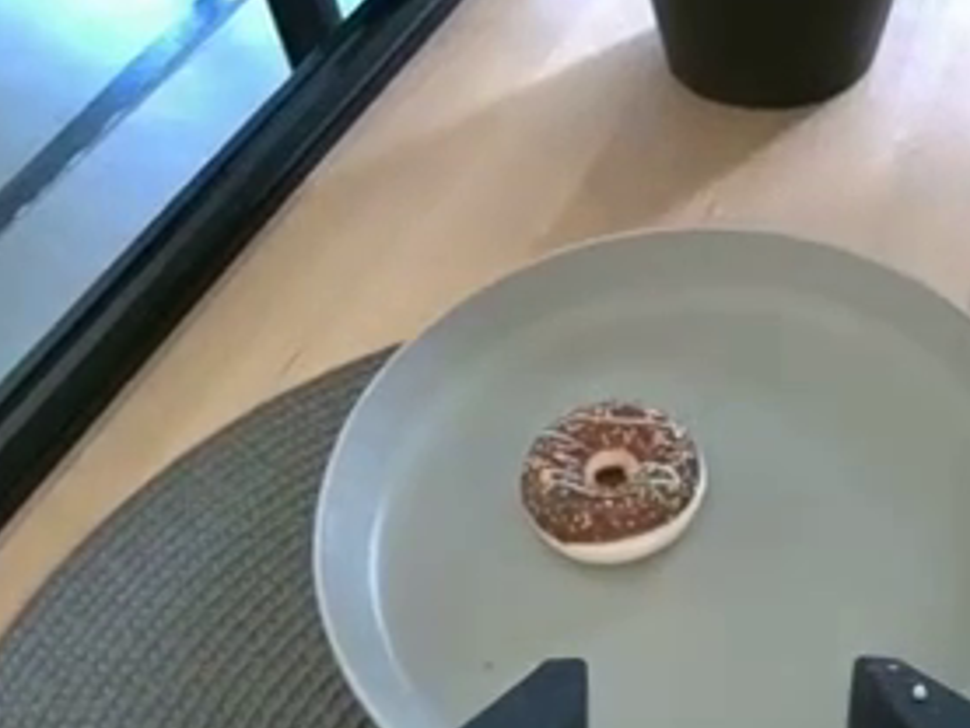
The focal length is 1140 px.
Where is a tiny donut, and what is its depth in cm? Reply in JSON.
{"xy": [618, 470], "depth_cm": 30.5}
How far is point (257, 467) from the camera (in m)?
0.336
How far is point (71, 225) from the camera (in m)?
1.732
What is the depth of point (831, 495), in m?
0.311
